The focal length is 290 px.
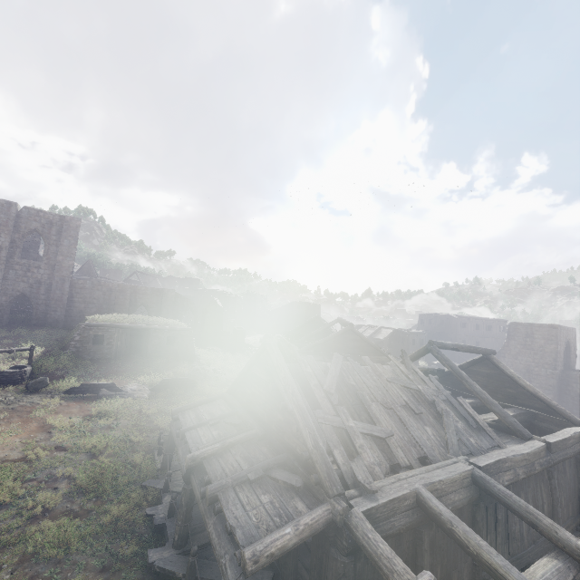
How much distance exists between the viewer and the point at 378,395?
10.5m

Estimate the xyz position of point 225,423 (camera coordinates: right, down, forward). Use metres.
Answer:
(-2.53, 5.22, 11.33)

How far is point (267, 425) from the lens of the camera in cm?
1016

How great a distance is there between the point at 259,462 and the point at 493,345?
50504 millimetres

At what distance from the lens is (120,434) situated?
15.0m

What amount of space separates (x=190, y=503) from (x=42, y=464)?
25.5 ft

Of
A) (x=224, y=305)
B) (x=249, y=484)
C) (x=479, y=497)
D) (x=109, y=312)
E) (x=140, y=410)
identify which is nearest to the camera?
(x=249, y=484)

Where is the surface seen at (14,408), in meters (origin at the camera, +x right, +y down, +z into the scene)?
(-14.62, 6.26, 15.36)

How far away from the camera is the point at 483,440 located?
10297 millimetres

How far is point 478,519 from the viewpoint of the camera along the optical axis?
8.21 meters

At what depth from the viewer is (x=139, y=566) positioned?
331 inches

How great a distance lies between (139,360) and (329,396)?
66.7ft

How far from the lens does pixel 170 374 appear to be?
894 inches

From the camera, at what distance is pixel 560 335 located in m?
29.6

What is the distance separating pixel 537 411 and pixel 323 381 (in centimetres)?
1254

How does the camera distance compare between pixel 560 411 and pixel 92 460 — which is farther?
pixel 560 411

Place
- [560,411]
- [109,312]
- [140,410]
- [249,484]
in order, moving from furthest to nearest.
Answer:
[109,312]
[140,410]
[560,411]
[249,484]

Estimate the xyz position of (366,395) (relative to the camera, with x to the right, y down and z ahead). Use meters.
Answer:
(2.68, 3.69, 10.15)

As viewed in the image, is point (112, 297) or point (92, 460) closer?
point (92, 460)

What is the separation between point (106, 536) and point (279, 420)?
6593 millimetres

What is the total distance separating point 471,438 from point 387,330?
34597mm

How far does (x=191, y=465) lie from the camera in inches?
352

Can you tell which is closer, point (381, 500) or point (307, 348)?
point (381, 500)
